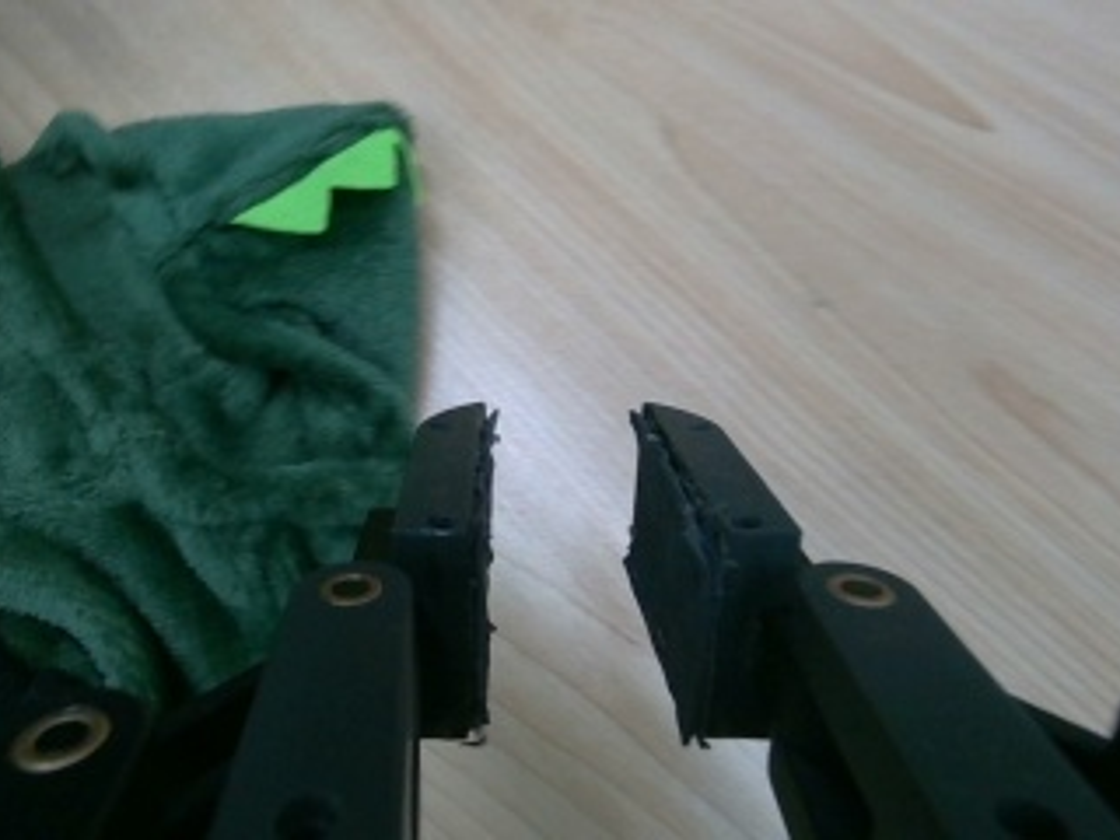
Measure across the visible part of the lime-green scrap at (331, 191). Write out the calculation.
True span ≈ 3.4 cm
Edge pixels: (270, 230), (407, 144)
Apparent span = sqrt((407 - 270)^2 + (230 - 144)^2) = 162 px
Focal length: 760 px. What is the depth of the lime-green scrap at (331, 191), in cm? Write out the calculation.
Distance from the camera = focal length * true span / apparent span = 760 * 3.4 / 162 = 16.0 cm
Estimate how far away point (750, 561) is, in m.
0.073
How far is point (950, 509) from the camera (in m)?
0.148
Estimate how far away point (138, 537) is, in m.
0.143
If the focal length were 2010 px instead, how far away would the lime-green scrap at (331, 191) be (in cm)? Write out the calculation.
Distance from the camera = focal length * true span / apparent span = 2010 * 3.4 / 162 = 42.2 cm
